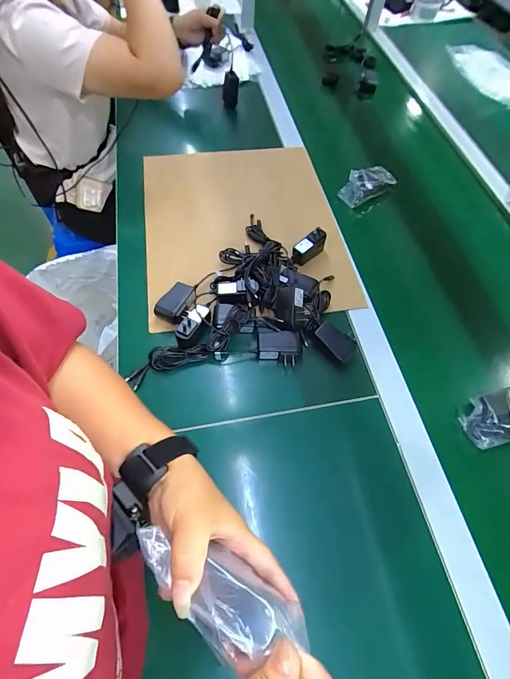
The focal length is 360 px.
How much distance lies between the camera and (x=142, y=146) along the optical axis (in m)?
1.09

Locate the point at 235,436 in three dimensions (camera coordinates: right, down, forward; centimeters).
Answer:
(-2.9, 14.5, 54.3)

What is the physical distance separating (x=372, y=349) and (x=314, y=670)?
0.47 meters

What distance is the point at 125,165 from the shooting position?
86.9 centimetres

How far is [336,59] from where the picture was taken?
3.475ft

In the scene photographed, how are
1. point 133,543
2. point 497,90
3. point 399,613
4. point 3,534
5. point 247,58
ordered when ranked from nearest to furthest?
point 3,534 → point 133,543 → point 399,613 → point 497,90 → point 247,58

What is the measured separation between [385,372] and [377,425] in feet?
0.29

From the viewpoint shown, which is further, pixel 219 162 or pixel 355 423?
pixel 219 162

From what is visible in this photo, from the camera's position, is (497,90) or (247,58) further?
(247,58)

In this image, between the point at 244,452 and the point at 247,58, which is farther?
the point at 247,58

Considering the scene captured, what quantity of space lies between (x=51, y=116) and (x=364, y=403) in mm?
843

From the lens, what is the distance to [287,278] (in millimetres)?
629

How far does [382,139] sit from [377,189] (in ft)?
1.84

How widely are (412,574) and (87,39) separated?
39.50 inches

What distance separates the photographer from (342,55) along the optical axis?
1038 millimetres

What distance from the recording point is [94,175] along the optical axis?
93.3 centimetres

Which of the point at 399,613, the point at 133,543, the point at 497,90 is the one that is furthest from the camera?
the point at 497,90

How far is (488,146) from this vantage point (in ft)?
3.84

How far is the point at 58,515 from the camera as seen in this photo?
0.640 feet

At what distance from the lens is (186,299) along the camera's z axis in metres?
0.62

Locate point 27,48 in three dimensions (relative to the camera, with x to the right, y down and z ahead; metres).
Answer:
(-0.405, -0.520, 0.643)

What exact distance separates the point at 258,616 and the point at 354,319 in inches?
19.43

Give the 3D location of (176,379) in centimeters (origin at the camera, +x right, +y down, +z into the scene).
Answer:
(-12.6, 6.4, 57.9)
